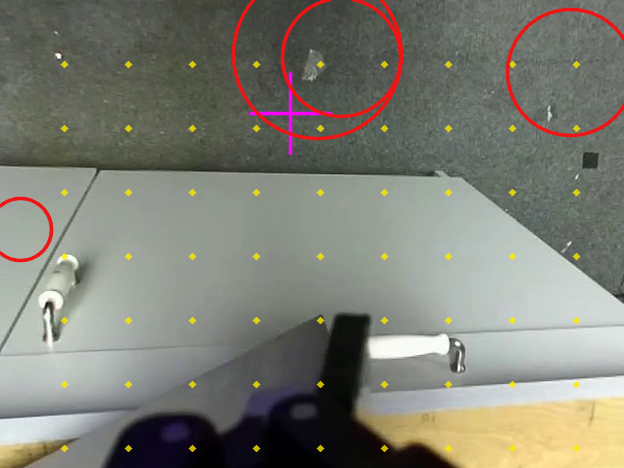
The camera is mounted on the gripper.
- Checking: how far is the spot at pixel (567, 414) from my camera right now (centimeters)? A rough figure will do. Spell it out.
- Fifty centimetres.
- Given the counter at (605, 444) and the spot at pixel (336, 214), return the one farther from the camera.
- The spot at pixel (336, 214).
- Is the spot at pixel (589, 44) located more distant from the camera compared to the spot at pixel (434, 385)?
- Yes.
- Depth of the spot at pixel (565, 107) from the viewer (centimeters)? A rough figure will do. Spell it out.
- One hundred thirty-one centimetres.
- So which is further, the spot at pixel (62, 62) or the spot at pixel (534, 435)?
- The spot at pixel (62, 62).
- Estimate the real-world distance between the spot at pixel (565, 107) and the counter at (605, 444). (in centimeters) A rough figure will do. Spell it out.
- Ninety-three centimetres.
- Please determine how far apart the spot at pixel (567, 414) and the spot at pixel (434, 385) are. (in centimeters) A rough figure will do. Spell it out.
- Ten centimetres.
